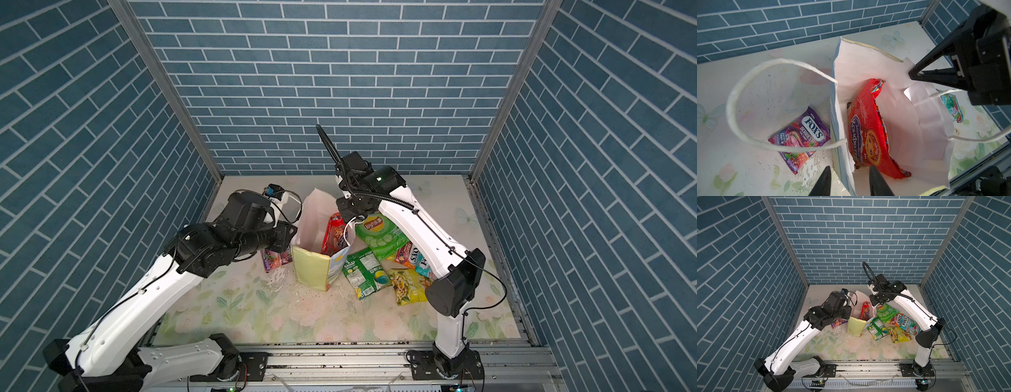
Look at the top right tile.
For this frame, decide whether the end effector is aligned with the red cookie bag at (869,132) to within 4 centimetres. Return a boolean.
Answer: False
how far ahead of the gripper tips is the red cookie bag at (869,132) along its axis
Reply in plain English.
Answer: In the gripper's forward direction, the gap from the tips to the red cookie bag at (869,132) measures 12.4 centimetres.
